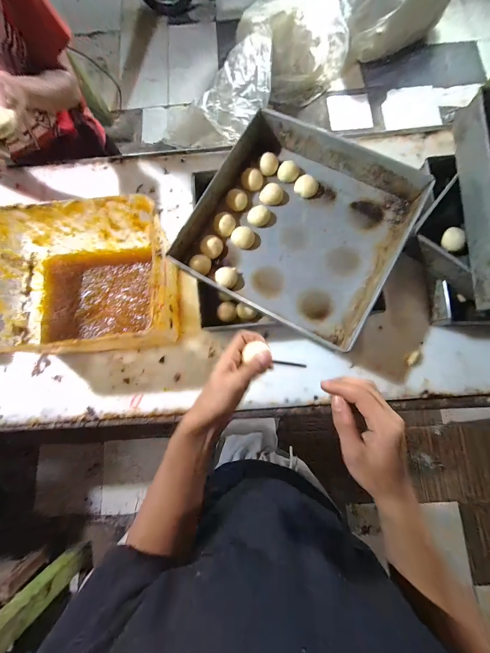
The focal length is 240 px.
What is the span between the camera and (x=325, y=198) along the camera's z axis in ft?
1.92

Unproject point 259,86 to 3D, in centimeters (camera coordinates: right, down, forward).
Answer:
(9.8, -161.6, 161.7)

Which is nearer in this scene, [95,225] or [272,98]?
[95,225]

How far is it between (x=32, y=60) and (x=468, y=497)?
96.32 inches

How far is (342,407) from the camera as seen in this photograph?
30.1 centimetres

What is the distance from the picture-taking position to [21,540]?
1425 mm

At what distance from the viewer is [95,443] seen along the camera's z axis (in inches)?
58.94

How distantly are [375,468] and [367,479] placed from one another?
0.067ft

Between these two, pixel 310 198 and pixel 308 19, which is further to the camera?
pixel 308 19

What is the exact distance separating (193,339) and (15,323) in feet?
1.27

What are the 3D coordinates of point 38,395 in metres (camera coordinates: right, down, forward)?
(-0.515, 0.172, 0.599)

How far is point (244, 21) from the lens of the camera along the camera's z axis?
5.547ft

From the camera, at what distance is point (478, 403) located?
566mm

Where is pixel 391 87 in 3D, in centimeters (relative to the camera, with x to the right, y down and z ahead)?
(109.5, -179.3, 180.4)

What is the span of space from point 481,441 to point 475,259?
1.56 metres

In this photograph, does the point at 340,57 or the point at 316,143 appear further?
the point at 340,57

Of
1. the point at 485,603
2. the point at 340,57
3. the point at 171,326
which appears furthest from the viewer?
the point at 340,57

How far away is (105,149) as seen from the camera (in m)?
0.84

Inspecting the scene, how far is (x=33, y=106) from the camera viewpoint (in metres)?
0.61

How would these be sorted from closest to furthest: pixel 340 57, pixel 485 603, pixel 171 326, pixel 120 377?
1. pixel 171 326
2. pixel 120 377
3. pixel 485 603
4. pixel 340 57

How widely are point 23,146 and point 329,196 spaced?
33.38 inches

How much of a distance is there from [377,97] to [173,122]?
1536 millimetres

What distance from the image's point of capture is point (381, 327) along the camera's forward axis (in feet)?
1.93
